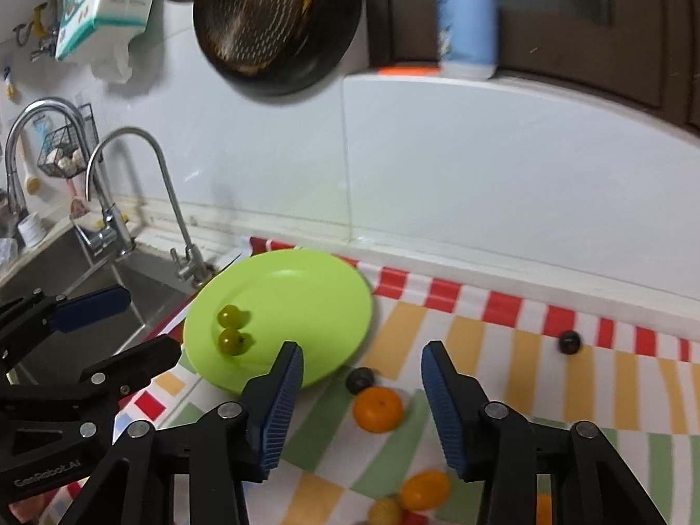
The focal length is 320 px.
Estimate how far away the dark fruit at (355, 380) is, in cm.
29.0
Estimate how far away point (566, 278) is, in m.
0.32
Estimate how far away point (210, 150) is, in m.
0.42
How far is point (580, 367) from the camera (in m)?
0.28
